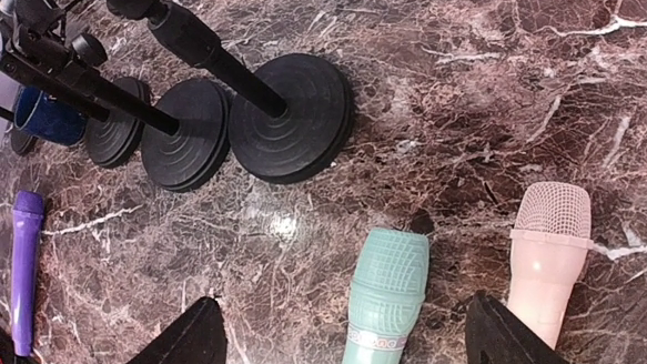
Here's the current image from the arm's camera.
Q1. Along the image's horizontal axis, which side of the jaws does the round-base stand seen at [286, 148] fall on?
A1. left

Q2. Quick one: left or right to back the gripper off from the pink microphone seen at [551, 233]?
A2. left

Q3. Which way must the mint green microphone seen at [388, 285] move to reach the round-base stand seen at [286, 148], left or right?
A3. left

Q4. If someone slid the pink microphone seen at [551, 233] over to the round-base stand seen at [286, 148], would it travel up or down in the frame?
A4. up

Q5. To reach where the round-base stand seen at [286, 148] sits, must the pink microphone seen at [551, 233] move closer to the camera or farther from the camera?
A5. farther

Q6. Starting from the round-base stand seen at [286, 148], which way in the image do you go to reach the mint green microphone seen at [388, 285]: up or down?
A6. down

